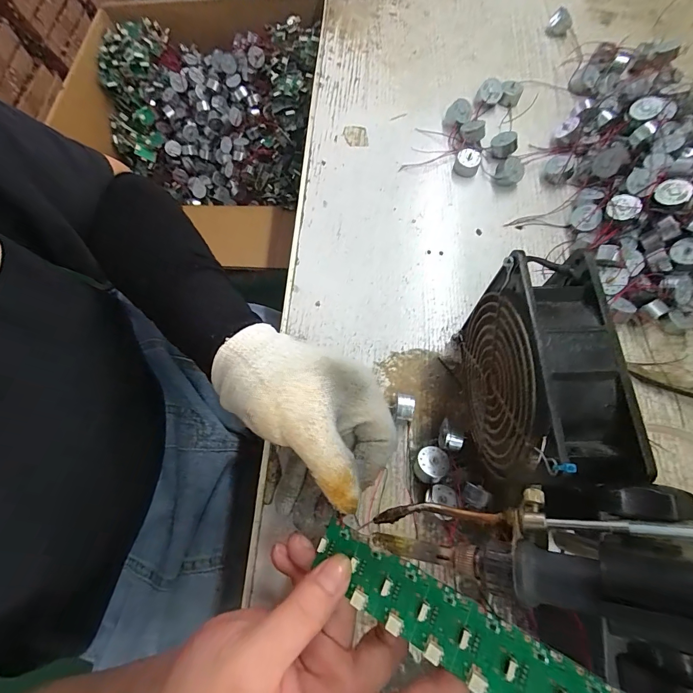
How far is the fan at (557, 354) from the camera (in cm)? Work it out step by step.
Endpoints: (516, 249), (582, 484)
Physical size ≈ 15.6 cm
Size in pixels = √((582 - 516)² + (484 - 249)²) = 244 px
Focal length ≈ 360 px
Distance = focal length · physical size / size in pixels = 360 · 15.6 / 244 = 23.0 cm
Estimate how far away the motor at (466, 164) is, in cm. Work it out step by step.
Endpoints: (472, 148), (462, 177)
Physical size ≈ 3.1 cm
Size in pixels = √((472 - 462)² + (177 - 148)²) = 31 px
Distance = focal length · physical size / size in pixels = 360 · 3.1 / 31 = 36.0 cm
